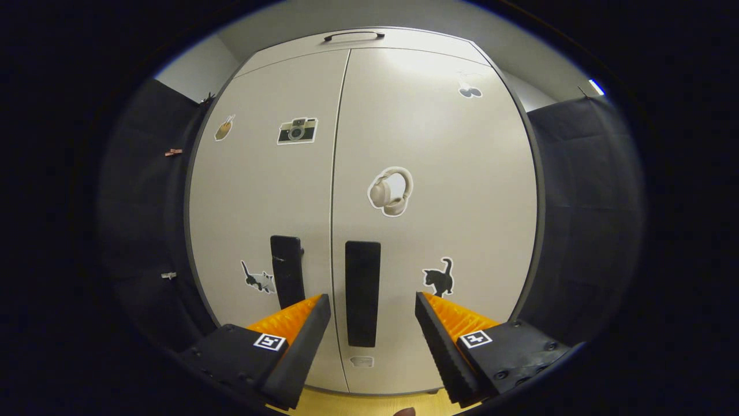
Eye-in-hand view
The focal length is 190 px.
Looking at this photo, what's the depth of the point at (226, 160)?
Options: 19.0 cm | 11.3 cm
19.0 cm

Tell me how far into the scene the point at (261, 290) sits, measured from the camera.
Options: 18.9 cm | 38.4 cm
18.9 cm

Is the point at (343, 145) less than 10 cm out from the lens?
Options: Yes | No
No

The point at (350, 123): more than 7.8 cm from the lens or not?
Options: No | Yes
Yes

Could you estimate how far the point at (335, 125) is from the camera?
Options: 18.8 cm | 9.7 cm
18.8 cm

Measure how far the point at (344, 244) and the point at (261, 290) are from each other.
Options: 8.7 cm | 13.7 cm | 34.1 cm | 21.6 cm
13.7 cm

